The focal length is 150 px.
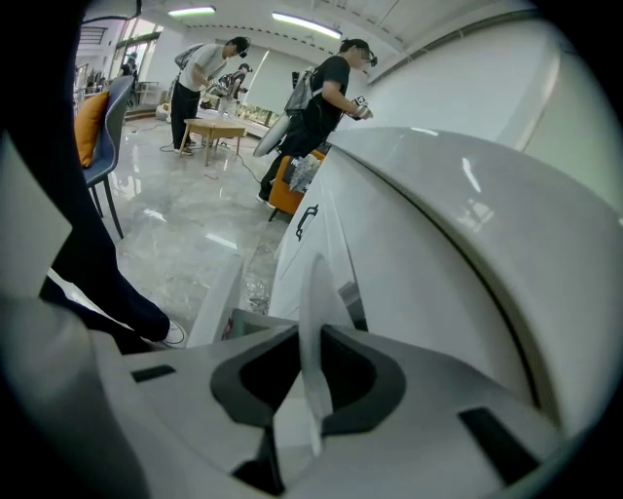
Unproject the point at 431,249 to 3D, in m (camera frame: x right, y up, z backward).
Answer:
(0.079, 0.002, -0.081)

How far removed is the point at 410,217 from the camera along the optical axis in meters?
0.11

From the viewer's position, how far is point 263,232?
108.0cm

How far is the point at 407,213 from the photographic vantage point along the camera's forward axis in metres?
0.11

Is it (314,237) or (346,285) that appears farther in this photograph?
(314,237)

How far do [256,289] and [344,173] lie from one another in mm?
700

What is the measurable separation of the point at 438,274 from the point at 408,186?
0.06 meters

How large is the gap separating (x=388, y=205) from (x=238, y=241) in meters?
0.96

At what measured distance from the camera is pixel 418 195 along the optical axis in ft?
0.23

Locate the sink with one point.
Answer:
[439,214]

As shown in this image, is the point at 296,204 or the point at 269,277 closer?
the point at 269,277

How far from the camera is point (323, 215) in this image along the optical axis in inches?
13.14

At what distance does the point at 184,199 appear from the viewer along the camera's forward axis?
0.88m

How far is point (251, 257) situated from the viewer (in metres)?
0.87

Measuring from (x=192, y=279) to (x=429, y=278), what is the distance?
0.86 meters

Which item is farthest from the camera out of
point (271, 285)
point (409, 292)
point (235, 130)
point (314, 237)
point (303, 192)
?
point (235, 130)

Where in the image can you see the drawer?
(223,304)

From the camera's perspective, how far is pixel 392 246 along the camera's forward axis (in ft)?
0.39

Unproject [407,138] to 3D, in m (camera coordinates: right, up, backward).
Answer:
(0.073, 0.088, -0.085)
